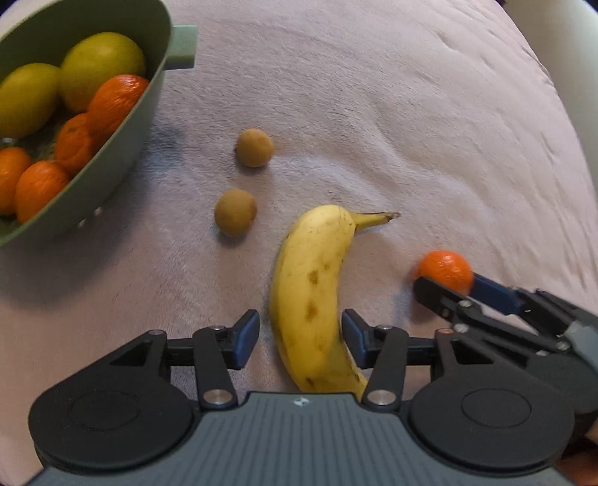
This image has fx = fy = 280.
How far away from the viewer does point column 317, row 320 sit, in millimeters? 125 mm.
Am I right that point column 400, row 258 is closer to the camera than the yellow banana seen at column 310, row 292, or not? No.
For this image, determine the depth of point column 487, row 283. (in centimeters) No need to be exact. 16 cm.
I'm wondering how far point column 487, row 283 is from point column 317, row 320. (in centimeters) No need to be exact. 12 cm.
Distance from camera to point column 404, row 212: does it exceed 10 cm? Yes.
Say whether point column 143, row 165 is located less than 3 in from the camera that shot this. No.
